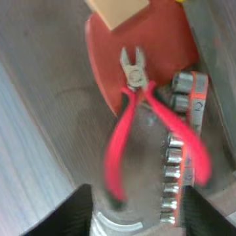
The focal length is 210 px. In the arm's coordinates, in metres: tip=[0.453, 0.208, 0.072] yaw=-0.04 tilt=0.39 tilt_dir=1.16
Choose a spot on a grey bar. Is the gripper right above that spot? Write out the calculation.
Grey bar: at (221, 92)
Spot straight below the gripper: (122, 154)
Error right in the image ≈ 0.081 m
Error up in the image ≈ 0.051 m
Image right, in the arm's axes = (cos(yaw), sin(yaw)) = (cos(-0.04), sin(-0.04)) = (0.999, -0.040)
Image up, in the arm's axes = (-sin(yaw), cos(yaw)) = (0.040, 0.999)
Move = error right × image right + error up × image up = 0.081 × (0.999, -0.040) + 0.051 × (0.040, 0.999) = (0.083, 0.048) m
Goal = tip + move = (0.453, 0.208) + (0.083, 0.048) = (0.536, 0.256) m
Length of the move = √(0.083² + 0.048²) = 0.096 m
Lined up (within 0.02 m)? 0.096 ≥ 0.02, so no
